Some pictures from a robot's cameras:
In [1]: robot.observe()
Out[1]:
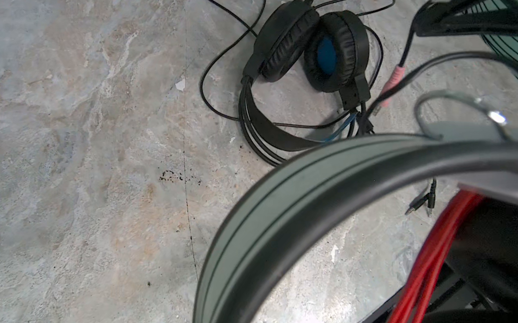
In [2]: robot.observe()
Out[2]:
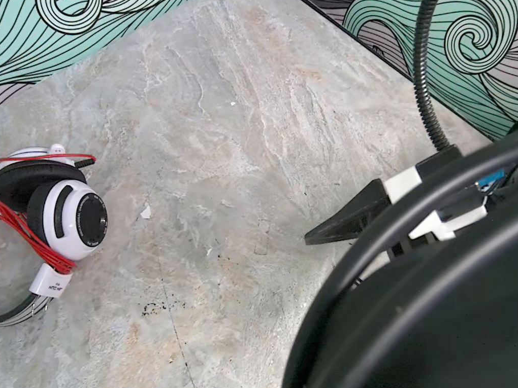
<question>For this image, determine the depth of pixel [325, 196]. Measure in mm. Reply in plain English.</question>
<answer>Roughly 568 mm from the viewpoint.</answer>
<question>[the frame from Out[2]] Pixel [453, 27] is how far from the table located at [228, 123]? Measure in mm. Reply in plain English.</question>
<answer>It's about 475 mm.</answer>
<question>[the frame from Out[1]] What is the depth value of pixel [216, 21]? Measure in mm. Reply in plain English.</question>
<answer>488 mm.</answer>
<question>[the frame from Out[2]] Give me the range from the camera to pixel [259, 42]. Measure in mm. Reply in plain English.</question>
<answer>Approximately 729 mm.</answer>
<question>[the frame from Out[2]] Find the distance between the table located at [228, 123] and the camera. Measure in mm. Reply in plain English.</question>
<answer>It's roughly 627 mm from the lens.</answer>
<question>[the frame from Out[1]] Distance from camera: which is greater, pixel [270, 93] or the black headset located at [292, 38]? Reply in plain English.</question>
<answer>Probably pixel [270, 93].</answer>
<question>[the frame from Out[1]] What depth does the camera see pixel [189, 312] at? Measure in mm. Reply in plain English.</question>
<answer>I'd say 323 mm.</answer>
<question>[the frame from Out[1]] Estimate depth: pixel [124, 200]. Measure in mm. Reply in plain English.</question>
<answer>345 mm.</answer>
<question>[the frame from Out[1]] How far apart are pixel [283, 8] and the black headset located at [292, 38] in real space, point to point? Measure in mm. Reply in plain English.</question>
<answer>Around 45 mm, point to point.</answer>
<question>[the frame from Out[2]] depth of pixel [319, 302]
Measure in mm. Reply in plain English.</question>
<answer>77 mm.</answer>
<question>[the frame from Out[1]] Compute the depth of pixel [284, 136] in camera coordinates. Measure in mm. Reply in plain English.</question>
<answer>About 407 mm.</answer>
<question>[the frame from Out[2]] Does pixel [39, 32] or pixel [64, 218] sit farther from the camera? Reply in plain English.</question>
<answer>Farther: pixel [39, 32]</answer>
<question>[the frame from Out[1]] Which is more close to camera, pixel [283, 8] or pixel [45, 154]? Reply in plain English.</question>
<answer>Pixel [45, 154], it seems.</answer>
